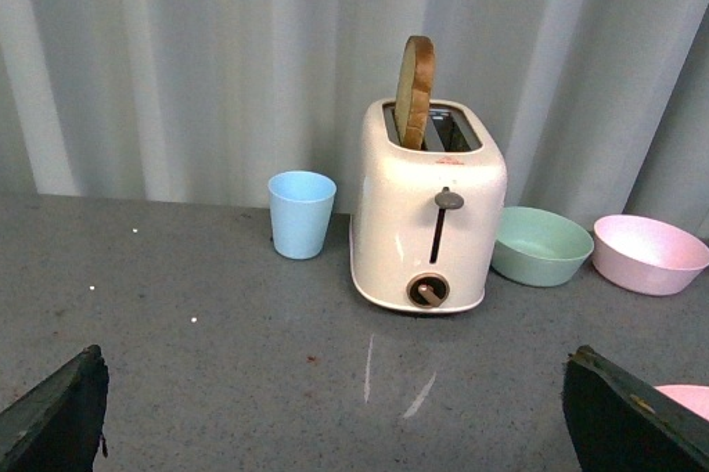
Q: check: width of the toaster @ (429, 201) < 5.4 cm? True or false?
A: false
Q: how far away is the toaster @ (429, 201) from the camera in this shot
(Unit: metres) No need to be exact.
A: I'd estimate 0.49 m.
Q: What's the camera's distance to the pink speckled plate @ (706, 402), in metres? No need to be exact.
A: 0.44 m, roughly.
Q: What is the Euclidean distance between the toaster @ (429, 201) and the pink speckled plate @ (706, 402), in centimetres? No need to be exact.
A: Estimated: 27 cm.
